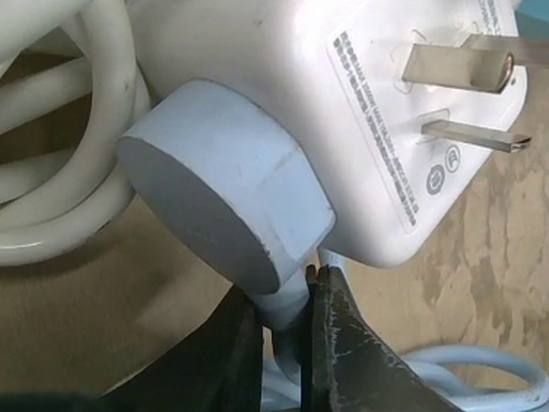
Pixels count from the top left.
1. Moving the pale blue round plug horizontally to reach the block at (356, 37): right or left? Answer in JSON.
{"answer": "right"}
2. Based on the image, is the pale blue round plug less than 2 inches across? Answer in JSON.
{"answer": true}
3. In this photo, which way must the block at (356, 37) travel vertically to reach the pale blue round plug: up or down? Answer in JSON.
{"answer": "down"}
